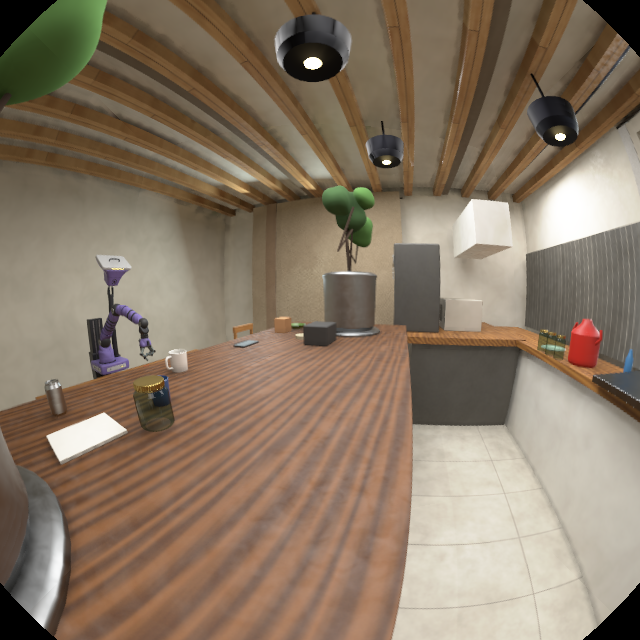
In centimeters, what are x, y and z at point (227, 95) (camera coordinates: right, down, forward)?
(-77.5, -188.1, 138.4)

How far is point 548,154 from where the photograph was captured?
1579 millimetres

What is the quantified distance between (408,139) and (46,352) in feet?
15.198

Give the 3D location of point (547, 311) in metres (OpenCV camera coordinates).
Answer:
(3.032, -0.113, 2.346)

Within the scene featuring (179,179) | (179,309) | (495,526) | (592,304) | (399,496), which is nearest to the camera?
(399,496)

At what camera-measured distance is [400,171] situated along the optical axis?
301.6cm

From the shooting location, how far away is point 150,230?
3.043 meters

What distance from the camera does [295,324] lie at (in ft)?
7.702

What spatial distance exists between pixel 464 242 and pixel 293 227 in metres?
2.691

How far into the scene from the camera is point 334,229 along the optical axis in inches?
149.00

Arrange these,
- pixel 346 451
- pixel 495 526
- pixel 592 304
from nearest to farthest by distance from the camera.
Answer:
pixel 346 451 → pixel 495 526 → pixel 592 304

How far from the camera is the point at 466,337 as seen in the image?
217.5cm

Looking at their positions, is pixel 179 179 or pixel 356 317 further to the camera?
pixel 179 179

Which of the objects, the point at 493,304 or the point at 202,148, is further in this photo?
the point at 493,304

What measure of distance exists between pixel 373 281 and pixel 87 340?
3.423 metres

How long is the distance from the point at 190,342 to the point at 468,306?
433.4 cm

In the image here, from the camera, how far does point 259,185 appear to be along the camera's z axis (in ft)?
11.715

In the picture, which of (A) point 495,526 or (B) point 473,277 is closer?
(A) point 495,526

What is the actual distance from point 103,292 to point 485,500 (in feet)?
14.864

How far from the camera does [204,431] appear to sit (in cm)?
55.0

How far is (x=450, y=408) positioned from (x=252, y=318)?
12.435 ft

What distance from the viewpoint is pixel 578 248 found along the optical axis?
156.7 cm

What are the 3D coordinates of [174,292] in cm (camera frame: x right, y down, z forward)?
(-242.6, -45.8, 365.9)
